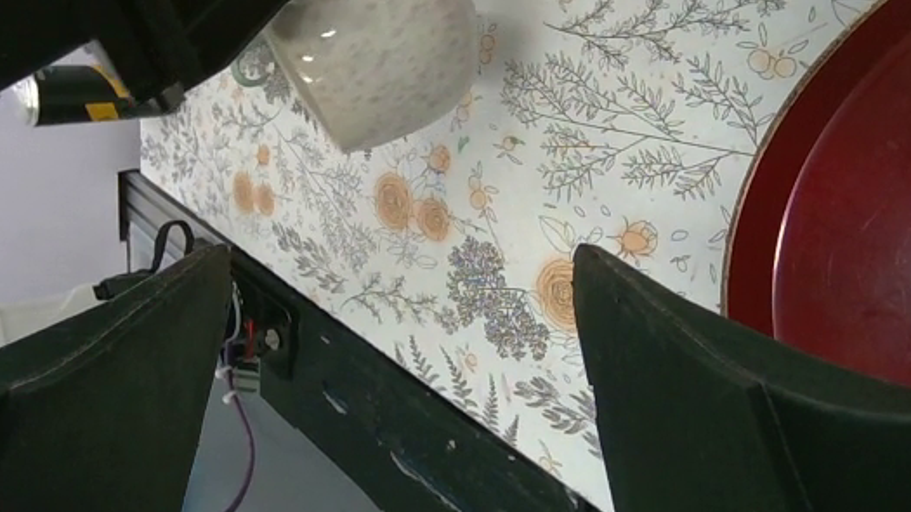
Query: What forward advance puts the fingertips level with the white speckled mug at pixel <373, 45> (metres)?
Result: 0.138 m
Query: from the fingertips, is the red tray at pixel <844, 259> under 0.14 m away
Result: No
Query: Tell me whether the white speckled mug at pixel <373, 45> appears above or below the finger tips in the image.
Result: Above
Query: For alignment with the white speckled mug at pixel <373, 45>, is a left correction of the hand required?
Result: Yes
